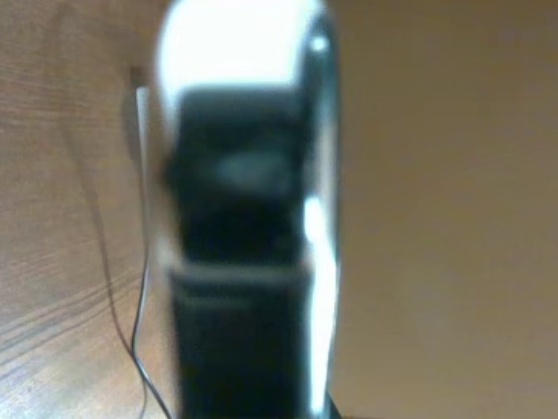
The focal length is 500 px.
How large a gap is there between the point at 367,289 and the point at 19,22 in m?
0.696

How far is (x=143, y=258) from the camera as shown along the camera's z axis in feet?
1.781

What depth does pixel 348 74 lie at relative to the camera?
889 millimetres

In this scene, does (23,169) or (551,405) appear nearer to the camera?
(23,169)

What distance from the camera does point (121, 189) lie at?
504 mm

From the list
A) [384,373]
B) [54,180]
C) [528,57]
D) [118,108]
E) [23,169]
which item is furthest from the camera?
[384,373]

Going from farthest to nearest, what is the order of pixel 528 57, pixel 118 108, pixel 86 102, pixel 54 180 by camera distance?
1. pixel 528 57
2. pixel 118 108
3. pixel 86 102
4. pixel 54 180

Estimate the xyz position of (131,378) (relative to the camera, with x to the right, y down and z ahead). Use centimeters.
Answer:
(-15.1, 17.3, 50.7)

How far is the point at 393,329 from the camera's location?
35.14 inches

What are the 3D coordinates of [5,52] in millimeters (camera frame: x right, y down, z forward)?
(-194, -111, 352)

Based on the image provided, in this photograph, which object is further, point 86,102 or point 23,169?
point 86,102

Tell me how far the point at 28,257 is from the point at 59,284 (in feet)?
0.138

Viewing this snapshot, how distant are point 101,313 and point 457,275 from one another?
2.038ft

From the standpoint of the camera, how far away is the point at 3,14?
1.156ft

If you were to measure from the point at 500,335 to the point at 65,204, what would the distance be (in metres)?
0.744

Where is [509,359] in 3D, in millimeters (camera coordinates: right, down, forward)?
(399, 260, 850)

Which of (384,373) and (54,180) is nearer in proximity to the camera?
(54,180)

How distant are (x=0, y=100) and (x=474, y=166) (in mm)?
726

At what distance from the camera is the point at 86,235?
44.1 cm

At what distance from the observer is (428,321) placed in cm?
87.7

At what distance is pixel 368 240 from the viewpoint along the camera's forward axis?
89.2 cm

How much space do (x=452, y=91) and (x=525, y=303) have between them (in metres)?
0.381

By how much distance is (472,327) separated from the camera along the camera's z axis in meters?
0.861
